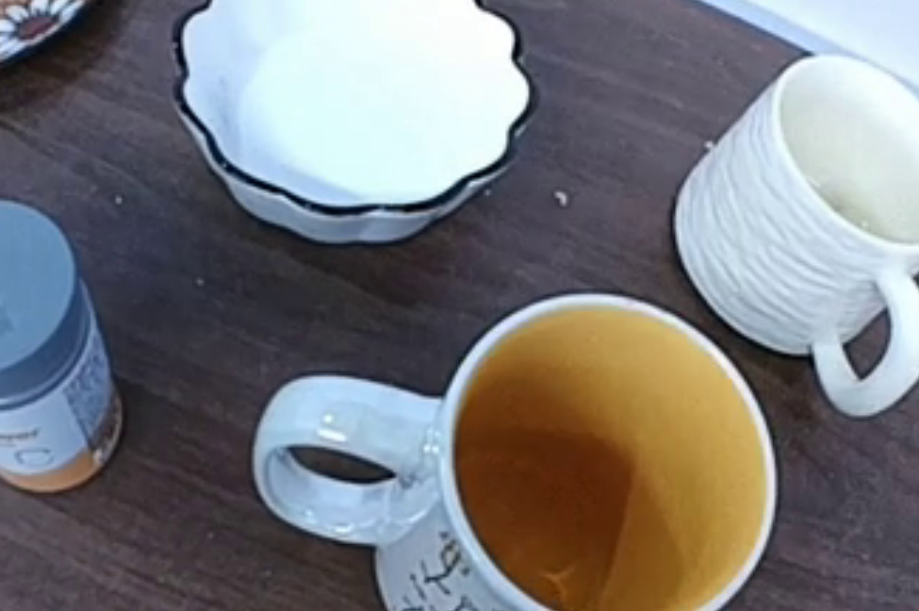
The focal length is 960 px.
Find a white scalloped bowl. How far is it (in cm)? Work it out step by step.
Pixel: (357, 97)
Opposite edges: (179, 91), (530, 91)
Size in the image = 530 - 179 = 351 px
True size ≈ 13.5 cm
Distance = focal length · true size / size in the image = 960 · 13.5 / 351 = 36.9 cm
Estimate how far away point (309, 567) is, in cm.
32.3
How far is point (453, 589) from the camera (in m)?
0.234
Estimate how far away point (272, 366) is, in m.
0.350
